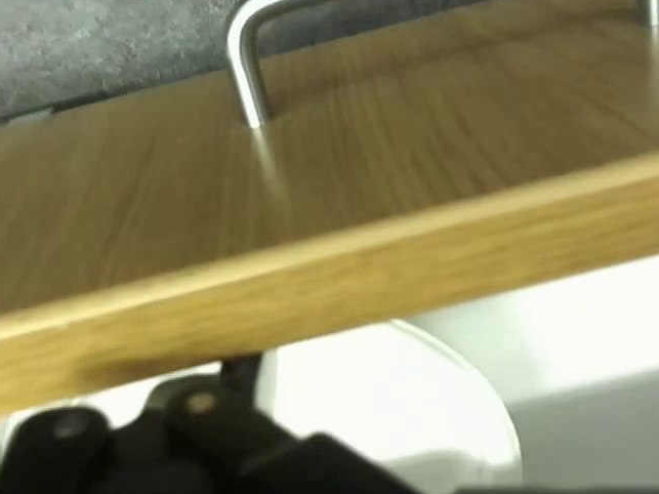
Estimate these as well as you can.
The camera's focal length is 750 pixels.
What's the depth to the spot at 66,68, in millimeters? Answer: I'd say 928 millimeters.
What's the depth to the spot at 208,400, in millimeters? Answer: I'd say 115 millimeters.
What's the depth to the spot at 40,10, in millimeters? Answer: I'd say 897 millimeters.
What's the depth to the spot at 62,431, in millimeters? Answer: I'd say 106 millimeters.
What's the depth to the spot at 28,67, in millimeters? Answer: I'd say 925 millimeters.
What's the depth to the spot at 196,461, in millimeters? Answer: I'd say 109 millimeters.
